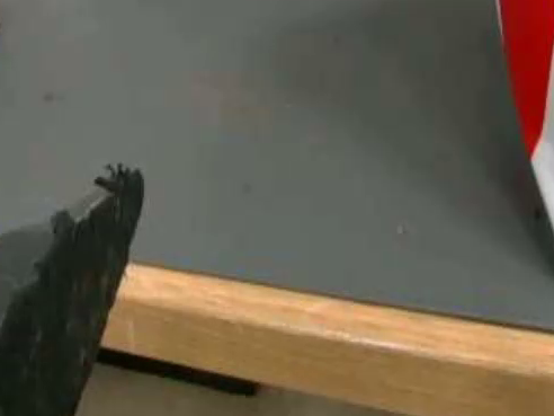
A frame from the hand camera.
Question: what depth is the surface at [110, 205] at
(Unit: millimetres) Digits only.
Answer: 117

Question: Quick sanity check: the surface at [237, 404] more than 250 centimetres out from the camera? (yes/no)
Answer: No

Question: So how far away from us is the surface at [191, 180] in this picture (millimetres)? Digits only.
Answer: 300

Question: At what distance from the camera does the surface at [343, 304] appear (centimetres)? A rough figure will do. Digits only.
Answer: 22

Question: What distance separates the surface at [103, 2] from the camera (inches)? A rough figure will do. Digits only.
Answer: 23

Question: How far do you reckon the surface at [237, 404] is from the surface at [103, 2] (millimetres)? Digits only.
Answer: 846

